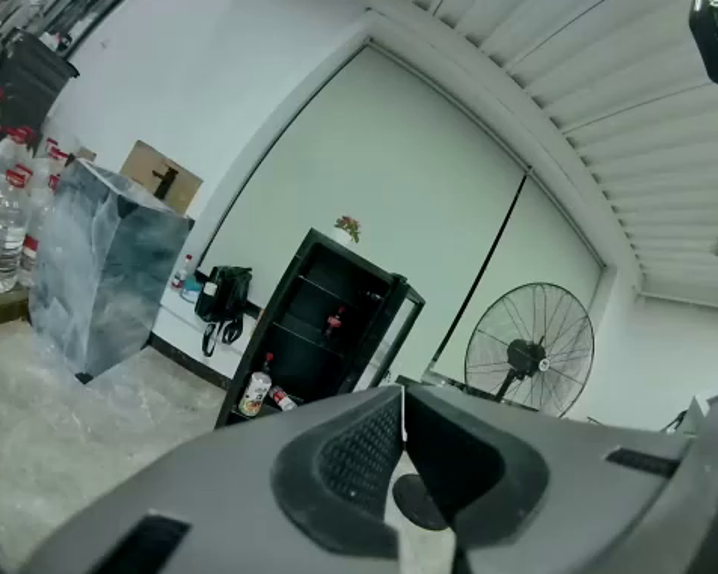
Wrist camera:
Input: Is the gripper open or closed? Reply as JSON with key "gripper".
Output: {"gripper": "closed"}
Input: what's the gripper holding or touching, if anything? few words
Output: nothing
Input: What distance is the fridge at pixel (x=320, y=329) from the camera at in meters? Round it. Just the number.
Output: 1.1
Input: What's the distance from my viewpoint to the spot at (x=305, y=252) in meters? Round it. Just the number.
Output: 0.8
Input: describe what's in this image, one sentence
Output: A tilted wide-angle view of a room with a gripper in the foreground, a black open fridge-like cabinet with drinks in it, a large fan, a plastic-wrapped box and water bottles on the left, and a big pale blind behind.
